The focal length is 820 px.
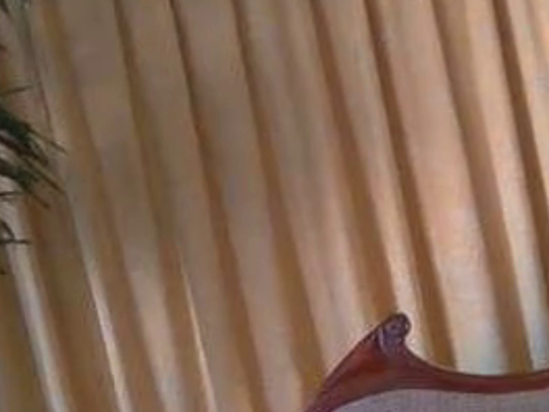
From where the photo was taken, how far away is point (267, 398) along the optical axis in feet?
7.785

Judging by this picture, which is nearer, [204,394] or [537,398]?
[537,398]

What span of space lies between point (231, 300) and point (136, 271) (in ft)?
0.952

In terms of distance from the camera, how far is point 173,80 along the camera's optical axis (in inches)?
95.11

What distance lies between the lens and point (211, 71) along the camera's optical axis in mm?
2397

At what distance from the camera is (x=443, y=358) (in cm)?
227.3

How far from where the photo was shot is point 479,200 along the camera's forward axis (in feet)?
7.409

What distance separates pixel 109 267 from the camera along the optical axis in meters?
2.447

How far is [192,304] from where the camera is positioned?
2.407 m

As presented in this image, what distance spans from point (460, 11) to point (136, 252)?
3.754 ft

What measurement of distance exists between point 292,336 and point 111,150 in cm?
74.0

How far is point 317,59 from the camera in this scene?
7.690 feet

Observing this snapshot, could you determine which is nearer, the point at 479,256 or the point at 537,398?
the point at 537,398

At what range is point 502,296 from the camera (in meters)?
2.244

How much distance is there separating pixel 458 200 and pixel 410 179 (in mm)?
147

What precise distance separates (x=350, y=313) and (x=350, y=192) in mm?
344

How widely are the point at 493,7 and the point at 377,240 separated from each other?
28.32 inches

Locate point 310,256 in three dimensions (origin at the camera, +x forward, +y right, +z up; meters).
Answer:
(2.346, 0.108, -0.148)

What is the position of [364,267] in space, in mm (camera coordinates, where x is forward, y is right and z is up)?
(2318, 260, -176)

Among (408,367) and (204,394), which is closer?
(408,367)

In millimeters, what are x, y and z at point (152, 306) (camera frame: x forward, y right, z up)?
(2426, -346, -297)
